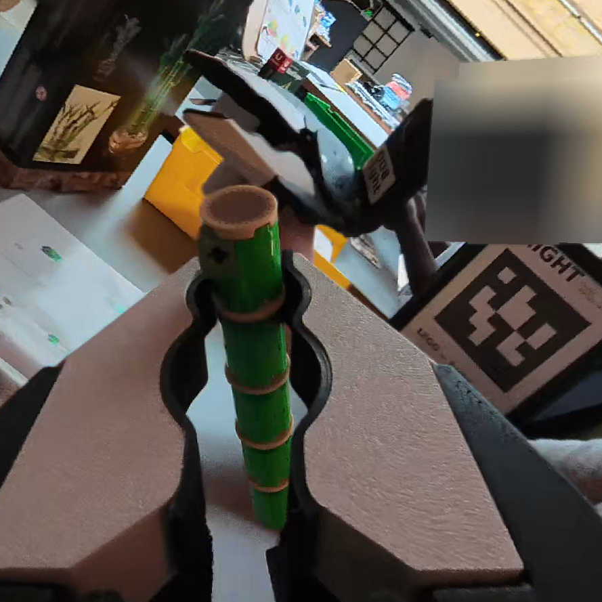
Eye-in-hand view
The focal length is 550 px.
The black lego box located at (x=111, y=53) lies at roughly 0.465 m from the camera.
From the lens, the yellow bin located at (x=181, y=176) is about 0.664 m away.
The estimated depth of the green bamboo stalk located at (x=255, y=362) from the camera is 0.131 m.
